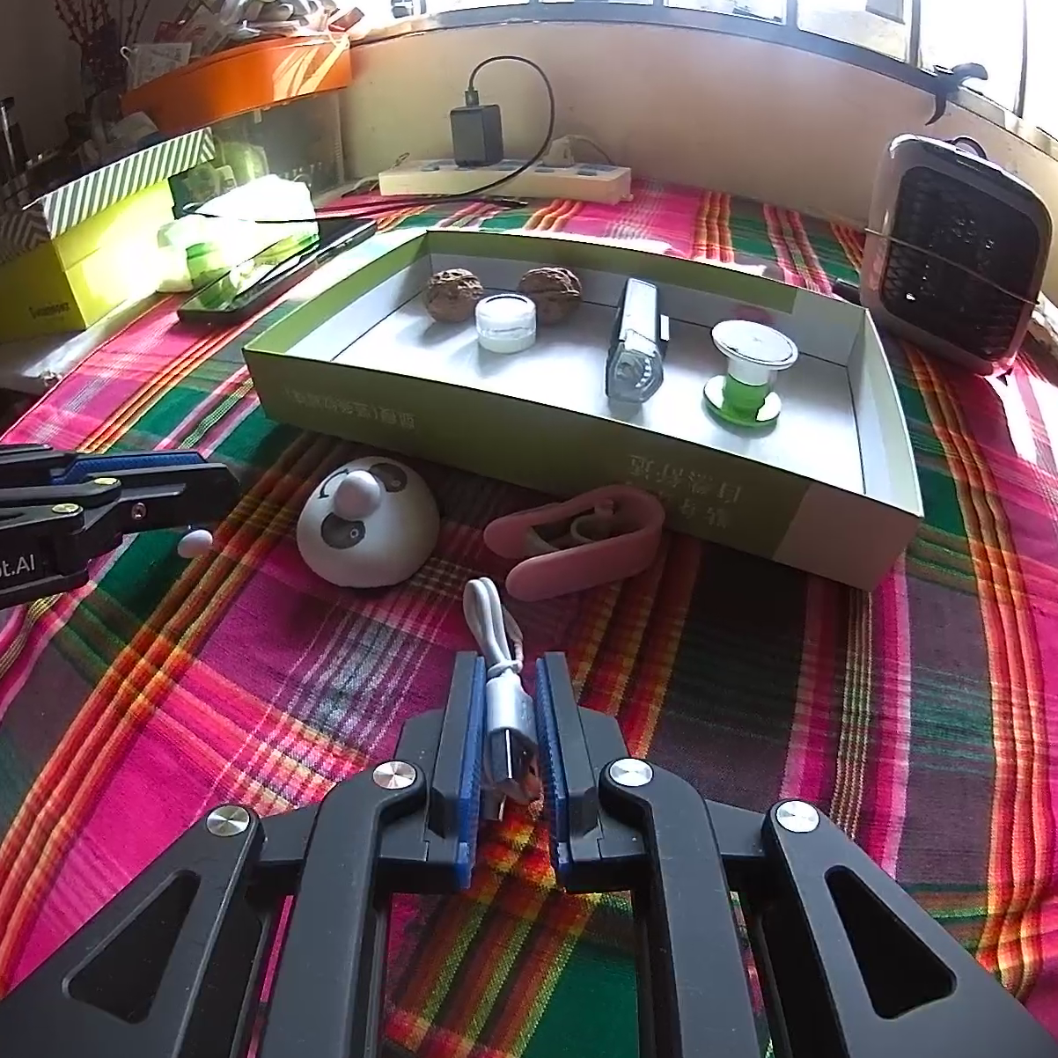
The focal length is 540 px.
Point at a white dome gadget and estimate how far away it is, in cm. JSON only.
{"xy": [367, 524], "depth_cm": 15.2}
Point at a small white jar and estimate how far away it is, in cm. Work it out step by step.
Pixel: (505, 323)
Opposite edges: (474, 323), (537, 323)
Apparent size = 537 − 474 = 63 px
Real size ≈ 2.8 cm
Distance from the camera = focal length × real size / apparent size = 540 × 2.8 / 63 = 24.0 cm
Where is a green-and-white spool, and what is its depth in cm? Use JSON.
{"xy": [750, 374], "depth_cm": 18.4}
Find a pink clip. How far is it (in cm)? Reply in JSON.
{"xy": [578, 537], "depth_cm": 15.1}
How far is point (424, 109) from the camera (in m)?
0.505
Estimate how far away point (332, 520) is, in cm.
15.1
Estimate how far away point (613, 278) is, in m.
0.250
